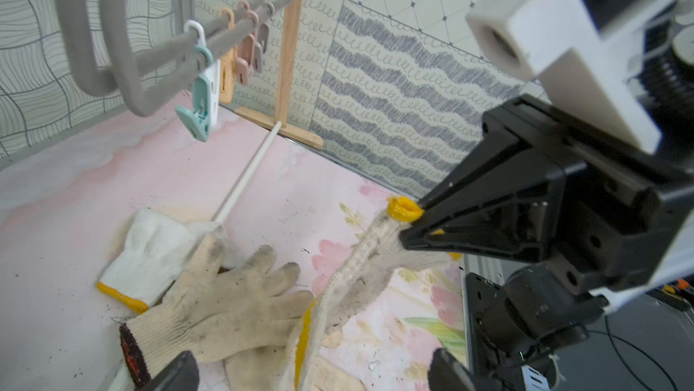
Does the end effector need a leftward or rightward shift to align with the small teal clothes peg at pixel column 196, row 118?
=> left
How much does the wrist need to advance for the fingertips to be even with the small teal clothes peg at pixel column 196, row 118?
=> 15.3 centimetres
